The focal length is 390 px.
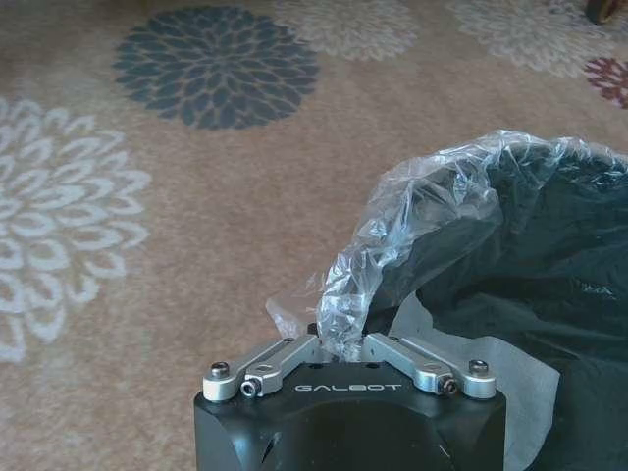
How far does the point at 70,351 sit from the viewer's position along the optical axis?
0.431 metres

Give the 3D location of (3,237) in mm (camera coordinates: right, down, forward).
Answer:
(-396, -3, 487)

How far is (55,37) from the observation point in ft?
2.272

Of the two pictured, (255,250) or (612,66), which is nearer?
(255,250)

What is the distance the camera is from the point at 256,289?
502 millimetres

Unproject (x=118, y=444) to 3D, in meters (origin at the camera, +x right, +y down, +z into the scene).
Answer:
(-0.202, 0.209, 0.392)

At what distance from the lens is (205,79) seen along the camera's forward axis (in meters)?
0.693

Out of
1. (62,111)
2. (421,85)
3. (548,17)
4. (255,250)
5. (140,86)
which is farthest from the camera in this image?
(548,17)

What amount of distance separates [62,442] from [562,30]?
130.3 cm

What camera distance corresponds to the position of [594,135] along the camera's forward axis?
77.6 cm

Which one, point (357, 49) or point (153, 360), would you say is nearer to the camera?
point (153, 360)

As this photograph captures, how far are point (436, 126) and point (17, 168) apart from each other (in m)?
0.681

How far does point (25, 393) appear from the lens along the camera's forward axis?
40.3 centimetres

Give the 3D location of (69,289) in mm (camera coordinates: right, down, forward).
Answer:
(-299, 60, 466)

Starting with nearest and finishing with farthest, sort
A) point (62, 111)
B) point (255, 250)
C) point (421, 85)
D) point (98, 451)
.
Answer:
point (98, 451) < point (255, 250) < point (62, 111) < point (421, 85)

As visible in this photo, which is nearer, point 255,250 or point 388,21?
point 255,250

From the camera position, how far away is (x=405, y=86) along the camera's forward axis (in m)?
0.767

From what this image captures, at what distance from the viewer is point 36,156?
21.94 inches

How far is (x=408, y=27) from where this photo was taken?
34.76 inches

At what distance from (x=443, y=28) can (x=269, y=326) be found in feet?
2.687

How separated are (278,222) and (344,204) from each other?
0.108 meters

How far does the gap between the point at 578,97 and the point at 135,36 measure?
3.032 feet

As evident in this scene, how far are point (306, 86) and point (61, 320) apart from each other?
21.57 inches
